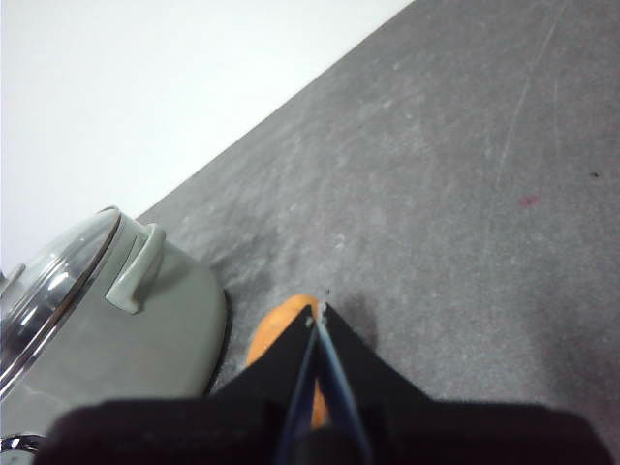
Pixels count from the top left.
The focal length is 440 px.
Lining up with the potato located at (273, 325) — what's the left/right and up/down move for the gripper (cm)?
Left by 2.5 centimetres, down by 6.9 centimetres
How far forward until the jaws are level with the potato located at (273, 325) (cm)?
9.8 centimetres
